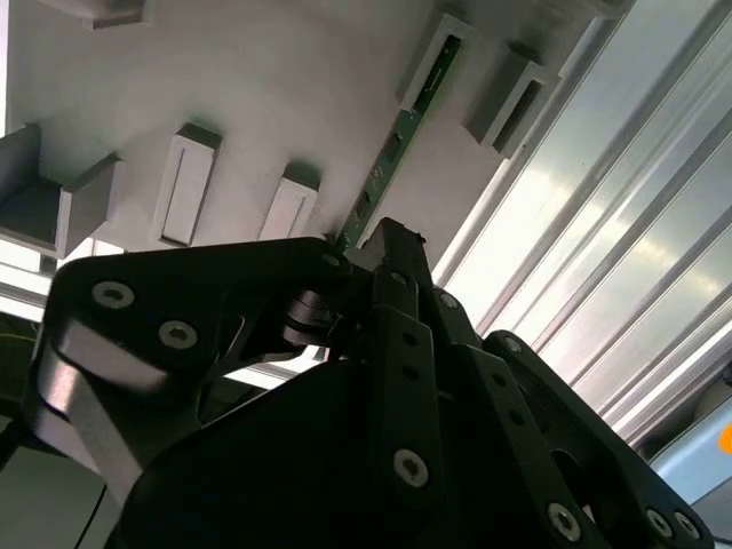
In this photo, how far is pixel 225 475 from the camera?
0.199ft

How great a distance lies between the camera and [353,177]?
0.21 meters

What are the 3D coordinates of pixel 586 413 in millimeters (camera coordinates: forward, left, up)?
(106, -52, -33)

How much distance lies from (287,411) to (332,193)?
152 millimetres

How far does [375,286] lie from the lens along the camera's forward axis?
0.383 feet

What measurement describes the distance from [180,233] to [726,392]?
33.6cm

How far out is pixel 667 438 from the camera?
1.068 feet

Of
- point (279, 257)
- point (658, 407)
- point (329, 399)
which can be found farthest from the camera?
point (658, 407)

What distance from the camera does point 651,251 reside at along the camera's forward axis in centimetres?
24.4

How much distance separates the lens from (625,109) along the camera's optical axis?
0.669ft

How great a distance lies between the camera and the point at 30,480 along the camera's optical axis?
1312mm

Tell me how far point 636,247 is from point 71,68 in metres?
0.28

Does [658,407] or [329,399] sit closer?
[329,399]

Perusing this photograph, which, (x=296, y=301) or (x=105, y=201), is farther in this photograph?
(x=105, y=201)

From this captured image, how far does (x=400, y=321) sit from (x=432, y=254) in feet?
0.46

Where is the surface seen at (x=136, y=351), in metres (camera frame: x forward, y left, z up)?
(0.068, 0.034, -0.012)

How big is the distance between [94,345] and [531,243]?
0.22 meters

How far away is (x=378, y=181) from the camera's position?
0.20 m

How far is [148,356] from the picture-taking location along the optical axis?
0.07 m

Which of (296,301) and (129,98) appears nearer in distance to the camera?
(296,301)

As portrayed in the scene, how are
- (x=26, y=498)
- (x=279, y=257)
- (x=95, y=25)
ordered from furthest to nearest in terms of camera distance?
(x=26, y=498)
(x=95, y=25)
(x=279, y=257)

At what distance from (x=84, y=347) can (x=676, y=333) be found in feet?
1.04

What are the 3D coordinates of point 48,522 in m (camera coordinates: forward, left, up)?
(1.267, 0.892, -0.710)
